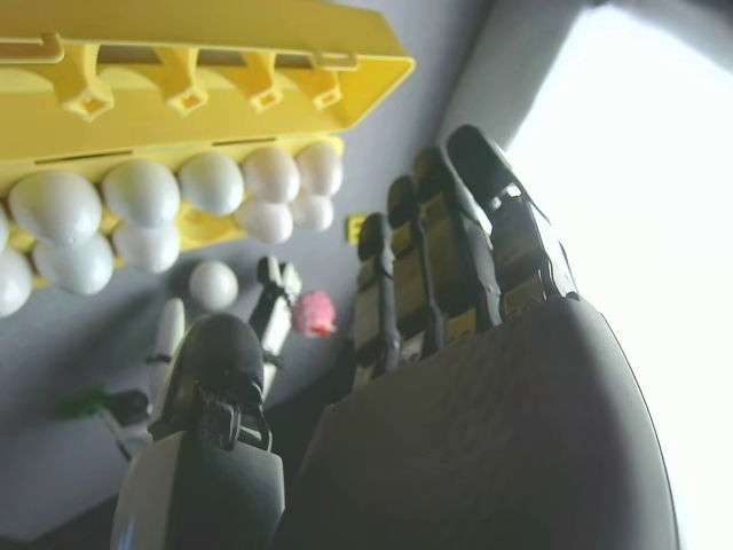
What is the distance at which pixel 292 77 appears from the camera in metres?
0.271

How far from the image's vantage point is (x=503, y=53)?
0.380m

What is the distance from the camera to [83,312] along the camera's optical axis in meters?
0.330

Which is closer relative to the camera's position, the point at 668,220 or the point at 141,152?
the point at 141,152

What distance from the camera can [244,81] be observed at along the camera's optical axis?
23.1 cm

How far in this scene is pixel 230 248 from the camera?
0.389m

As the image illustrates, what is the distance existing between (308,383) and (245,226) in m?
0.651

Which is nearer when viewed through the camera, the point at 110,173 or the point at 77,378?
the point at 110,173

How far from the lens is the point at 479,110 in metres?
0.424

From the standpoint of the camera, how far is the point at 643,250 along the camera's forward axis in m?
0.356

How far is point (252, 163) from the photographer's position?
0.280 metres

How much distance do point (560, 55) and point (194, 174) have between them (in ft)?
1.057

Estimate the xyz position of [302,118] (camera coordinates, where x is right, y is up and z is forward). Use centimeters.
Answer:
(-6.8, 13.2, 28.6)

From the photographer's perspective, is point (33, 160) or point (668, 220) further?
point (668, 220)

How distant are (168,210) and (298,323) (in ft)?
1.085

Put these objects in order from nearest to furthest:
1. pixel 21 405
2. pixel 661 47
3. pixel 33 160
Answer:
pixel 33 160
pixel 661 47
pixel 21 405

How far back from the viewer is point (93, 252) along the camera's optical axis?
0.236m

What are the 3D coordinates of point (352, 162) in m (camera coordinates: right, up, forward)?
(-0.044, 0.142, 0.412)

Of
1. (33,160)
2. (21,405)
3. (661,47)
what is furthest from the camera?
(21,405)

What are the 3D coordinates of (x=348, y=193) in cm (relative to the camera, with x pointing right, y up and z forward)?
(-5.1, 11.8, 44.6)

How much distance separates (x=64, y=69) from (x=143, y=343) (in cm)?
31.7

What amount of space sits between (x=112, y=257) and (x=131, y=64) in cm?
12.2

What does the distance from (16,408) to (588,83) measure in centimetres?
61.5
